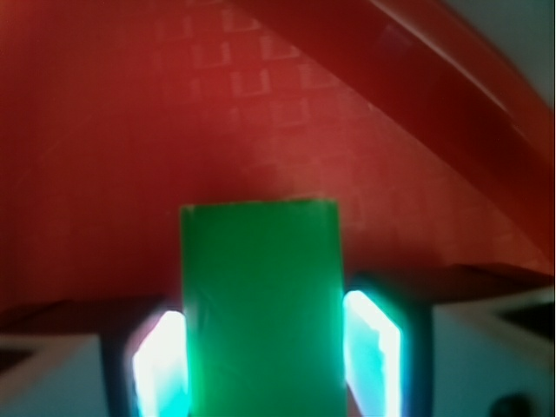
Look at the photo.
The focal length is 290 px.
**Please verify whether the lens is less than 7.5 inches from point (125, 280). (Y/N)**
Y

